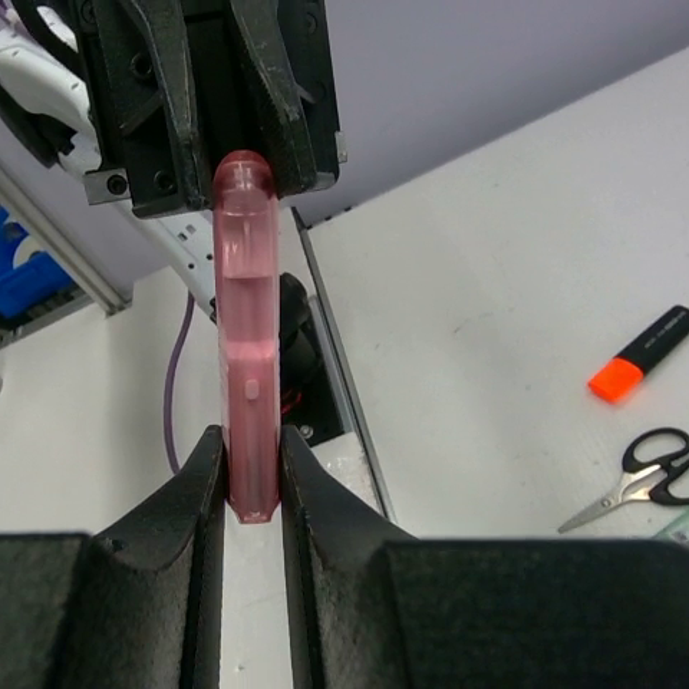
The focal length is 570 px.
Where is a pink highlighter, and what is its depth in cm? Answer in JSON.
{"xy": [250, 330], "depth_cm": 11.1}
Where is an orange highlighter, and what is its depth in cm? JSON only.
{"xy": [645, 352], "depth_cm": 45.1}
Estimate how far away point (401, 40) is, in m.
0.655
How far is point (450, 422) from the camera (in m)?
0.509
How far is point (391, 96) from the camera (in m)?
0.701
